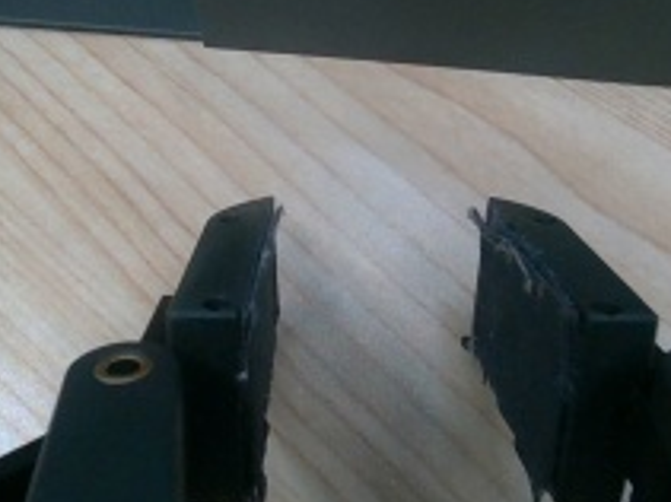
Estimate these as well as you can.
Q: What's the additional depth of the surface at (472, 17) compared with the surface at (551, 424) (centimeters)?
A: approx. 5.1 centimetres
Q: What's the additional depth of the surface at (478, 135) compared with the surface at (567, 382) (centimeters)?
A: approx. 6.0 centimetres
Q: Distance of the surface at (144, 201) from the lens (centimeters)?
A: approx. 12.4 centimetres
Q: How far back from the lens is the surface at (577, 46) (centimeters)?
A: approx. 12.8 centimetres
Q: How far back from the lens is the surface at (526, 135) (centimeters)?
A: approx. 13.0 centimetres
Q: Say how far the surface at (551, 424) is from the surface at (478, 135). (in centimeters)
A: approx. 6.9 centimetres
